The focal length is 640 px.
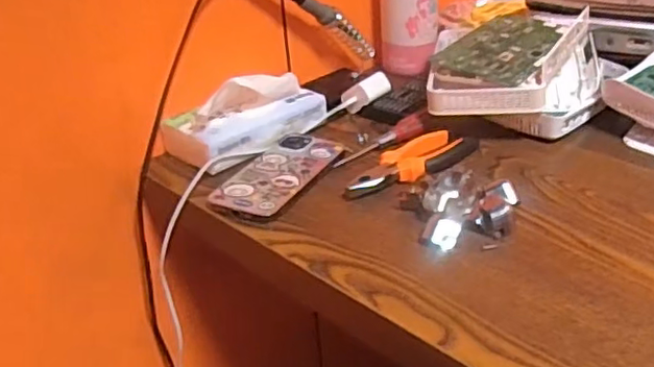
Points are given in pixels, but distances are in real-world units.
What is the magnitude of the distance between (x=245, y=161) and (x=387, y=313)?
248 mm

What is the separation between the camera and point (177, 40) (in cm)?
62.0

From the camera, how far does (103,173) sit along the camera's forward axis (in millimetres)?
635

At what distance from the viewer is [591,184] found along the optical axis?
0.56m

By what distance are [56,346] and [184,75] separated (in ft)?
0.97

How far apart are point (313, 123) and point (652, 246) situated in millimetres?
356

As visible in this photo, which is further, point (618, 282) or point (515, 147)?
point (515, 147)

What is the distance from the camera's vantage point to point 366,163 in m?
0.62

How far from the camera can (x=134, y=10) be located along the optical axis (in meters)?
0.59

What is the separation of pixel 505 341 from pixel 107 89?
1.368ft

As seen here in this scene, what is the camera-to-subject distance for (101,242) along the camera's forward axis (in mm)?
660

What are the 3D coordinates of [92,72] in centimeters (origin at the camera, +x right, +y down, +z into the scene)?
(-20.7, -9.9, 59.2)

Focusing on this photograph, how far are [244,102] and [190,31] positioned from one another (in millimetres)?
83

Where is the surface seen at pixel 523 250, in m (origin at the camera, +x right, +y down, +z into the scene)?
(0.156, 0.054, 0.492)

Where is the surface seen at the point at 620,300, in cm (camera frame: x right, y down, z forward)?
(20.9, 8.4, 43.5)

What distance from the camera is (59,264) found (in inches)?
25.09

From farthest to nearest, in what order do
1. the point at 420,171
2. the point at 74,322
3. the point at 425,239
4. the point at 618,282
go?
the point at 74,322
the point at 420,171
the point at 425,239
the point at 618,282

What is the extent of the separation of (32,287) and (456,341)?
1.359ft

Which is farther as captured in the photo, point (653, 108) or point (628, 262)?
point (653, 108)

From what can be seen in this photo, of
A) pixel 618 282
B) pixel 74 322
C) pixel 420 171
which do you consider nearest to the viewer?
pixel 618 282

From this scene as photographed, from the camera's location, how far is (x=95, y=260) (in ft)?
2.17

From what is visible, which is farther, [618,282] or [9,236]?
[9,236]

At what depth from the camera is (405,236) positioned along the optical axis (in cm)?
51.9
